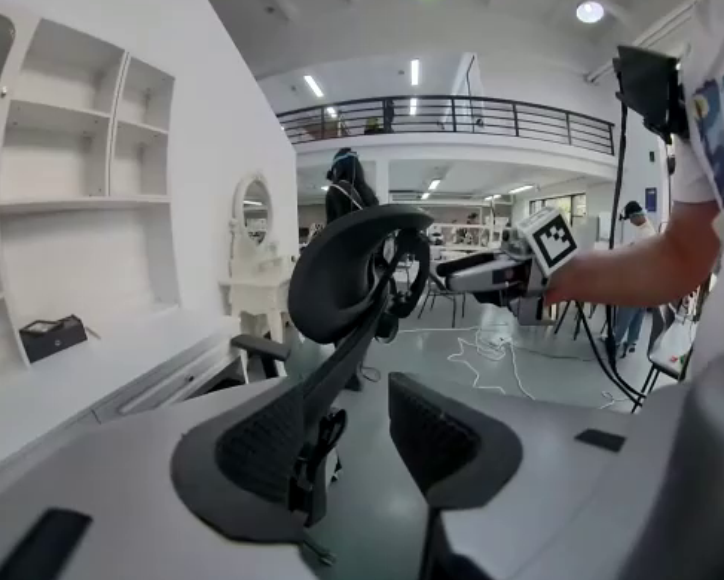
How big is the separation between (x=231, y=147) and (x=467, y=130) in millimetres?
4386

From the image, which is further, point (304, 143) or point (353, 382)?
point (304, 143)

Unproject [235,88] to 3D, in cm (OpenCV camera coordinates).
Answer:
(-96.2, -153.2, 116.2)

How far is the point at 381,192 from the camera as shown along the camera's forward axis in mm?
3968

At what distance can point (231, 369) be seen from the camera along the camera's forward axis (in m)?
0.838

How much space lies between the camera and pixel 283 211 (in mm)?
2173

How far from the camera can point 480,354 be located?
1890 millimetres

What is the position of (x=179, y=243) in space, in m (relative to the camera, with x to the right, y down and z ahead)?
(-1.006, -0.239, 0.996)

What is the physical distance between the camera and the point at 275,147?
6.216 feet

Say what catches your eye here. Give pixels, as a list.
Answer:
- chair (353, 280)

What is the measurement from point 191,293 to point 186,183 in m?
0.647

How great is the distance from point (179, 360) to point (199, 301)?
0.791m

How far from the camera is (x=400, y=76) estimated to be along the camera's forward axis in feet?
14.585

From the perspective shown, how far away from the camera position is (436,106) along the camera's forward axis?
342.6 cm

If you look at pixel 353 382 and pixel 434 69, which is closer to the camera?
pixel 353 382

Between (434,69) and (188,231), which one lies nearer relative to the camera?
(188,231)

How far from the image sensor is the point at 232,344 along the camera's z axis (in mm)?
804

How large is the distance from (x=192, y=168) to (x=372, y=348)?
1.985 meters
